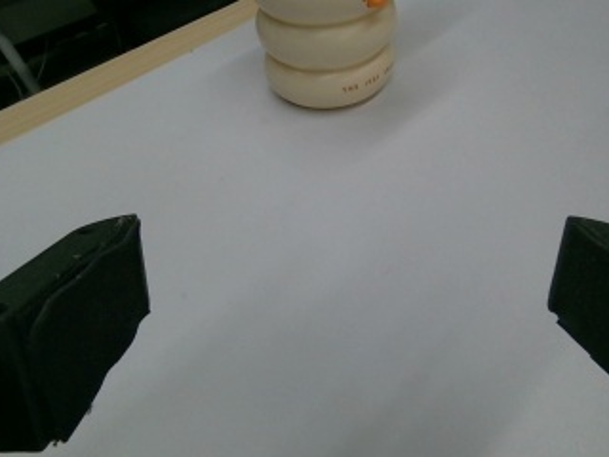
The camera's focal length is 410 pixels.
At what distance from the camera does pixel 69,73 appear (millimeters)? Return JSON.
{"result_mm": 1685}
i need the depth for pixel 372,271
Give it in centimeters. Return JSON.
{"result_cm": 22.3}
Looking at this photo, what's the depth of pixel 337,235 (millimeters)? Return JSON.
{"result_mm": 241}
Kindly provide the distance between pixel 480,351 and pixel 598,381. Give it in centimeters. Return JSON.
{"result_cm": 5.0}
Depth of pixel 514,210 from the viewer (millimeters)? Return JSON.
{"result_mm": 239}
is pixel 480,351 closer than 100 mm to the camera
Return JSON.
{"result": false}
